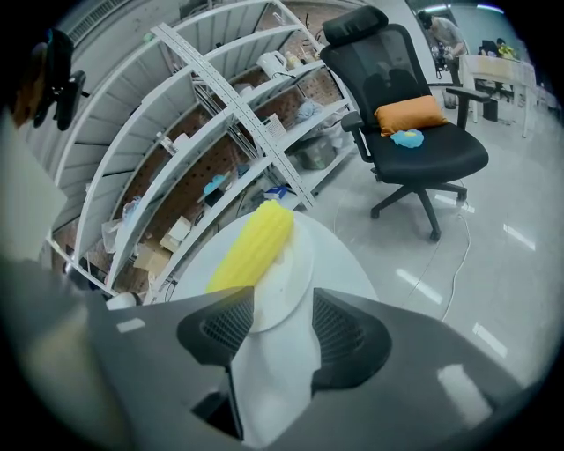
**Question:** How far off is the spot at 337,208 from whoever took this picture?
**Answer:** 100.6 cm

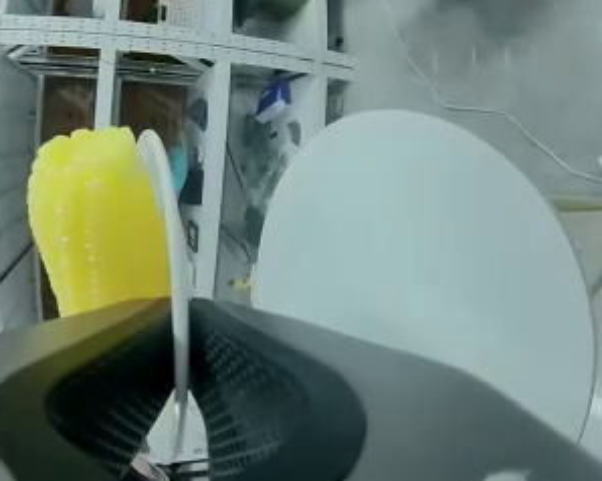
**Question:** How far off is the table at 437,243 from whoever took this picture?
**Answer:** 28.2 cm

